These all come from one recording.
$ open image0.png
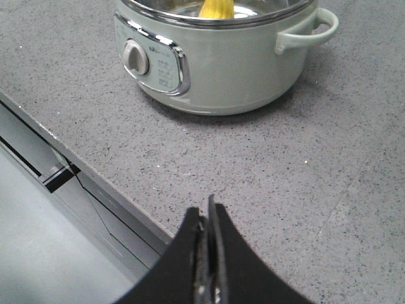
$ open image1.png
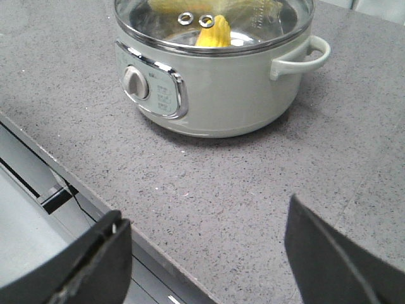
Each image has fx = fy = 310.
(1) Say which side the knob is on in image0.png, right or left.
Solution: Left.
